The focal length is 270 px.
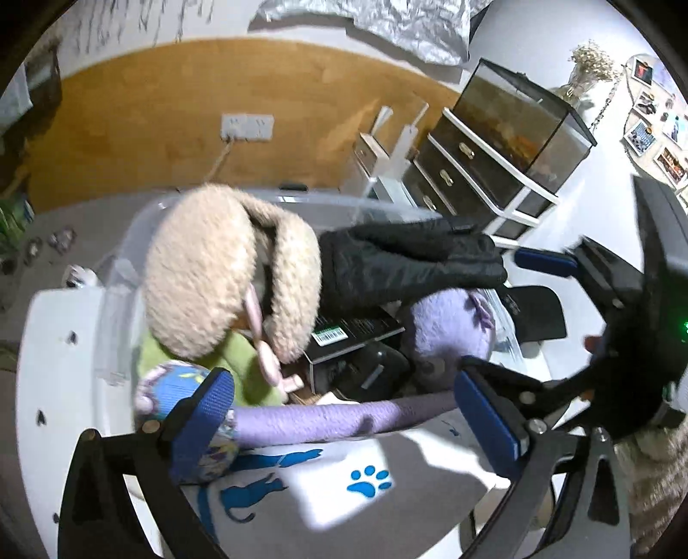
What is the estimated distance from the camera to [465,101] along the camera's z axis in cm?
48.7

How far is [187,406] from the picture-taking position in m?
0.075

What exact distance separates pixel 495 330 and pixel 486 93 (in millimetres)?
587

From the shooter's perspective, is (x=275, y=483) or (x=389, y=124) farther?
(x=389, y=124)

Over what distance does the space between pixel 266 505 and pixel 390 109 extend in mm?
963

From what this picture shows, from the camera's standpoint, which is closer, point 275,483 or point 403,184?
point 275,483

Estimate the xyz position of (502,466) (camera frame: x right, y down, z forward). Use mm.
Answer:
(51, 55, 59)

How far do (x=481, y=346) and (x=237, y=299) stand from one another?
0.210 m

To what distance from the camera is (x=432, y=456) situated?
122mm

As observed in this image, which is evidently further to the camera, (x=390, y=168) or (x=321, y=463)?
(x=390, y=168)

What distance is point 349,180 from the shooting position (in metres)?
0.888

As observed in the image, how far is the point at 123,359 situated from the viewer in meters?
0.139

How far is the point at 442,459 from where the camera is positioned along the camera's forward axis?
11.8 cm

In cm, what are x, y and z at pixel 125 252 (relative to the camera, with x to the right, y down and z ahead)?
(-18.9, -3.7, 17.2)

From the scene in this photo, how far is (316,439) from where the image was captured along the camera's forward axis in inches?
6.37

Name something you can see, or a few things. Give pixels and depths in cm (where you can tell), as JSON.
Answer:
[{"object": "blue patterned ball", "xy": [172, 387], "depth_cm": 11.6}, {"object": "long lilac knitted plush limb", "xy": [344, 419], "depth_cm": 17.5}, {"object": "white table", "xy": [61, 357]}, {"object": "black padded glove", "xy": [407, 266], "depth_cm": 24.5}, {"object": "barcode label", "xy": [330, 336], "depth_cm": 24.0}]

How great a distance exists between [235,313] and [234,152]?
2.780ft

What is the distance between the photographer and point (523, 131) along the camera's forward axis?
1.221 ft
